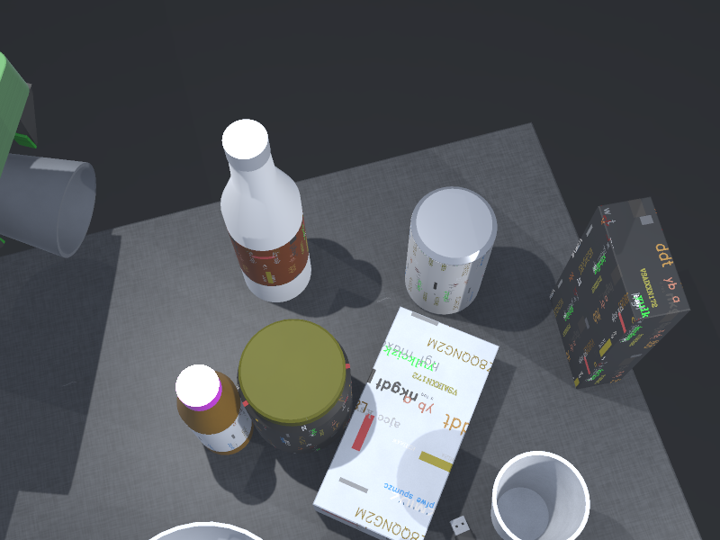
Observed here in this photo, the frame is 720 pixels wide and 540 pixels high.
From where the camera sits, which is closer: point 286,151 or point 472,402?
point 472,402

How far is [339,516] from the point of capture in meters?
0.687

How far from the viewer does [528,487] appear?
28.54 inches

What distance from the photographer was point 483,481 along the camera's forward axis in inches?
28.90

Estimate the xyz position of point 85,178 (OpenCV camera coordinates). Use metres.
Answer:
(-0.229, -0.076, 0.751)

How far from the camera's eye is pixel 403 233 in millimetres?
817

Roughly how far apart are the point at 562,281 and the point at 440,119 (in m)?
1.020

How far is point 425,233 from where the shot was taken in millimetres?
683

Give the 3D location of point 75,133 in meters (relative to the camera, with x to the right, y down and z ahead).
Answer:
(-0.540, -0.259, 1.713)

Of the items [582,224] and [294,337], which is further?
[582,224]

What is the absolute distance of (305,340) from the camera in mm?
667

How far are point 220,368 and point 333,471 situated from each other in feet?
0.465

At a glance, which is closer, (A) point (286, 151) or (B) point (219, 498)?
(B) point (219, 498)

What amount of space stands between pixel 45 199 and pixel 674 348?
3.844 ft

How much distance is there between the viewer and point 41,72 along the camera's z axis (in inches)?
69.48

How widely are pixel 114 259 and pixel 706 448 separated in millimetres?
1079

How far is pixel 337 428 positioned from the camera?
2.346 ft
